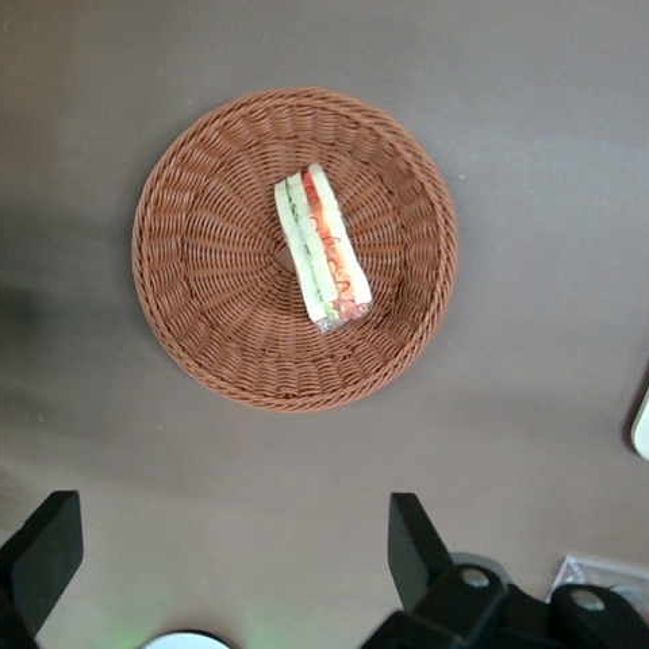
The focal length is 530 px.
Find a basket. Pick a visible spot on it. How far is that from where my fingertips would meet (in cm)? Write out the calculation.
Where the fingertips would meet: at (239, 499), depth ≈ 16.3 cm
Basket: at (196, 276), depth ≈ 52.5 cm
Forward = object depth − fingertip depth = 52.5 − 16.3 = 36.2 cm
Right of the fingertips ≈ -6.9 cm
Down from the fingertips ≈ -10.8 cm
Distance = √(forward² + right² + down²) = √(36.2² + (-6.9)² + (-10.8)²) = 38.4 cm
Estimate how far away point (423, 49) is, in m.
0.469
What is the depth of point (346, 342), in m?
0.534
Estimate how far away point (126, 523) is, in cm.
62.4
